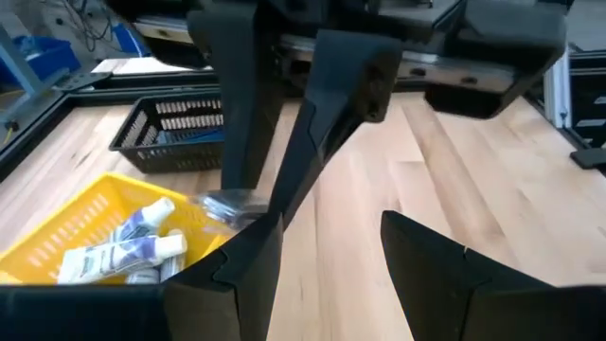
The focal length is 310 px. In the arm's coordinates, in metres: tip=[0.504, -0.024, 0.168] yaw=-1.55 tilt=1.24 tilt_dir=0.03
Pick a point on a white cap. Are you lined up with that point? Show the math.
White cap: pixel (161, 208)
Spot straight below the gripper: below the picture
Error right in the picture ≈ -0.140 m
Error up in the picture ≈ 0.114 m
Picture right, in the arm's axes = (cos(yaw), sin(yaw)) = (cos(-1.55), sin(-1.55)) = (0.021, -1.000)
Picture up, in the arm's axes = (-sin(yaw), cos(yaw)) = (1.000, 0.021)
Move = error right * picture right + error up * picture up = -0.140 * (0.021, -1.000) + 0.114 * (1.000, 0.021) = (0.111, 0.142) m
Goal = tip + move = (0.504, -0.024) + (0.111, 0.142) = (0.615, 0.118) m
Length of the move = sqrt(0.111^2 + 0.142^2) = 0.180 m
Lined up (within 0.02 m)? 0.180 >= 0.02, so no
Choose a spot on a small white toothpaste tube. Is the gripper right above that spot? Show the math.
Small white toothpaste tube: pixel (93, 263)
Spot straight below the gripper: below the picture
Error right in the picture ≈ -0.185 m
Error up in the picture ≈ 0.069 m
Picture right, in the arm's axes = (cos(yaw), sin(yaw)) = (cos(-1.55), sin(-1.55)) = (0.021, -1.000)
Picture up, in the arm's axes = (-sin(yaw), cos(yaw)) = (1.000, 0.021)
Move = error right * picture right + error up * picture up = -0.185 * (0.021, -1.000) + 0.069 * (1.000, 0.021) = (0.065, 0.186) m
Goal = tip + move = (0.504, -0.024) + (0.065, 0.186) = (0.569, 0.162) m
Length of the move = sqrt(0.065^2 + 0.186^2) = 0.197 m
Lined up (within 0.02 m)? 0.197 >= 0.02, so no
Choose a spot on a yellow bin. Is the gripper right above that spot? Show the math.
Yellow bin: pixel (79, 226)
Spot straight below the gripper: below the picture
Error right in the picture ≈ -0.220 m
Error up in the picture ≈ 0.110 m
Picture right, in the arm's axes = (cos(yaw), sin(yaw)) = (cos(-1.55), sin(-1.55)) = (0.021, -1.000)
Picture up, in the arm's axes = (-sin(yaw), cos(yaw)) = (1.000, 0.021)
Move = error right * picture right + error up * picture up = -0.220 * (0.021, -1.000) + 0.110 * (1.000, 0.021) = (0.105, 0.222) m
Goal = tip + move = (0.504, -0.024) + (0.105, 0.222) = (0.609, 0.198) m
Length of the move = sqrt(0.105^2 + 0.222^2) = 0.246 m
Lined up (within 0.02 m)? 0.246 >= 0.02, so no
